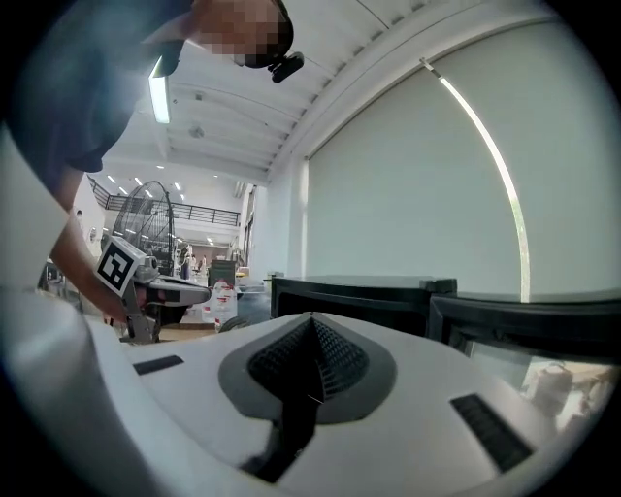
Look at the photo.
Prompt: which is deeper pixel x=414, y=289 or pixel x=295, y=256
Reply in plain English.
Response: Pixel x=295, y=256, by depth.

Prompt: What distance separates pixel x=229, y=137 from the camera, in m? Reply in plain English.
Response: Its depth is about 1.91 m.

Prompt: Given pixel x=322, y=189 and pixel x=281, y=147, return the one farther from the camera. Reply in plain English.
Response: Pixel x=281, y=147 is further away.

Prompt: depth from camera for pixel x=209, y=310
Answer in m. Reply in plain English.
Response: The camera is 1.77 m from pixel x=209, y=310.

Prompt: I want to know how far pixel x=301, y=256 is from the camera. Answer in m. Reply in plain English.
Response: That's 1.81 m.

